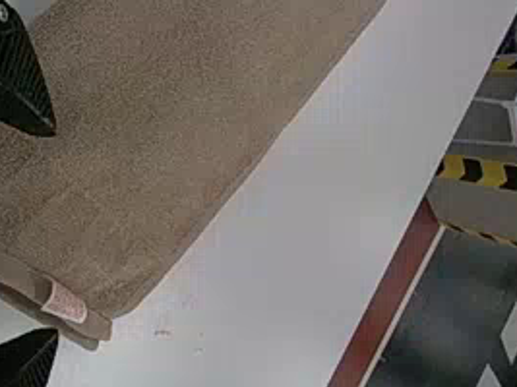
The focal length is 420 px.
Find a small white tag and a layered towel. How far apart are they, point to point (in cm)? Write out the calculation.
Small white tag: pixel (66, 304), depth ≈ 23.6 cm
Layered towel: pixel (62, 217), depth ≈ 24.1 cm
Gap in the image plane ≈ 4.9 cm
Depth gap = 24.1 − 23.6 = 0.5 cm
Straight-line distance = √(gap in the image plane² + depth gap²) = √(4.9² + 0.5²) = 4.9 cm
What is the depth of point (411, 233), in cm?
270.4
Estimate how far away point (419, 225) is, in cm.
274.9
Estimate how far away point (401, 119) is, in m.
0.487
